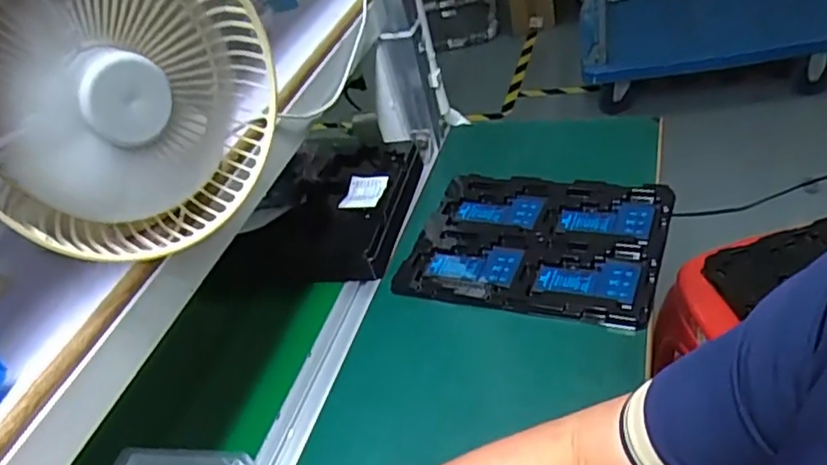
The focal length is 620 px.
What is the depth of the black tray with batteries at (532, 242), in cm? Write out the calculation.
Edges: (423, 230), (661, 264)
Physical span ~ 27.6 cm
Apparent span = sqrt((661 - 423)**2 + (264 - 230)**2) = 240 px
Depth = focal length * physical span / apparent span = 620 * 27.6 / 240 = 71.3 cm
